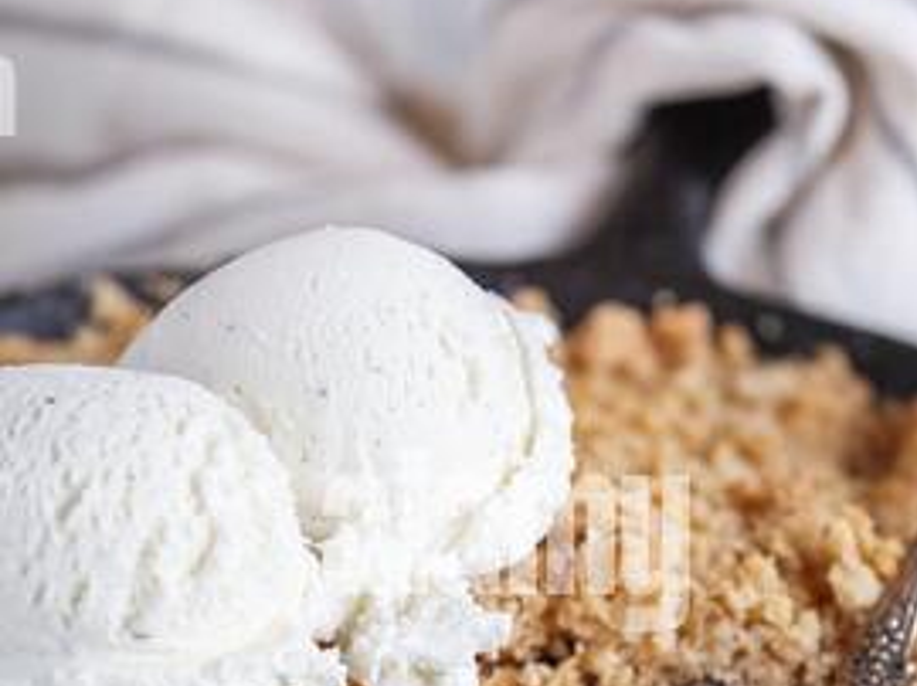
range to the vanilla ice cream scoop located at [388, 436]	0.421 m
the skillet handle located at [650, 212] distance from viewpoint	0.542 m
